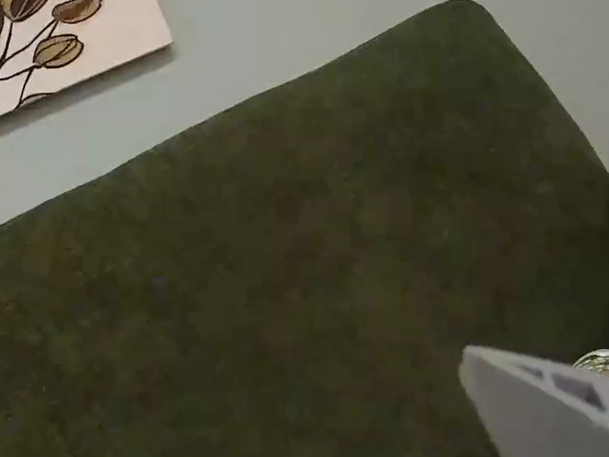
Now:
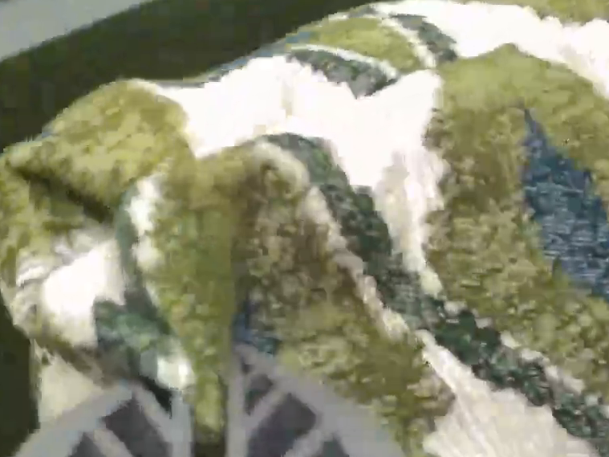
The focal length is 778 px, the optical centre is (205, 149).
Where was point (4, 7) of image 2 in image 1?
[111, 93]
